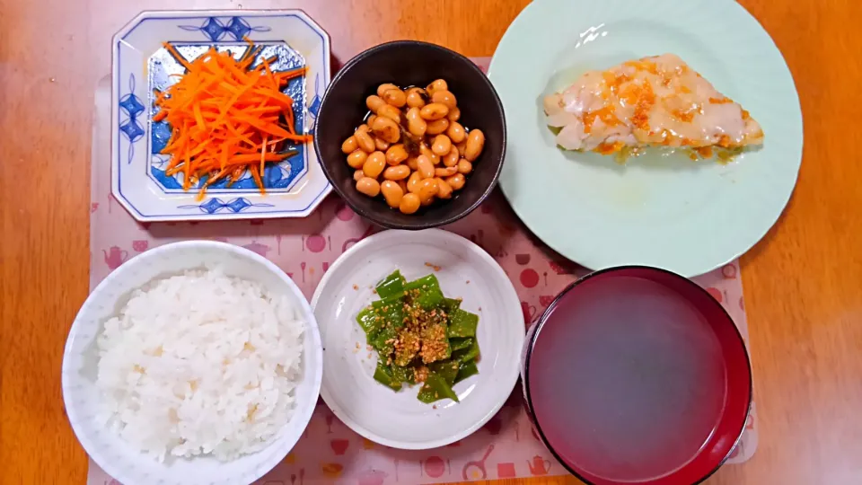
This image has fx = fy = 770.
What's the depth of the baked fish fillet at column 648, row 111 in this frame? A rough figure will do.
46 cm
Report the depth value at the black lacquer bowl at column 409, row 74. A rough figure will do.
44 cm
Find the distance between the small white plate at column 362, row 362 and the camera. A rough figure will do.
46 cm
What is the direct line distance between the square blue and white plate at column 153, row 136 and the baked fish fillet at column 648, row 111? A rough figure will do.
30 cm
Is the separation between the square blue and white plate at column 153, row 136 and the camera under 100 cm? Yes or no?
Yes
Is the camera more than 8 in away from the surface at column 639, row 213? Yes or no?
Yes
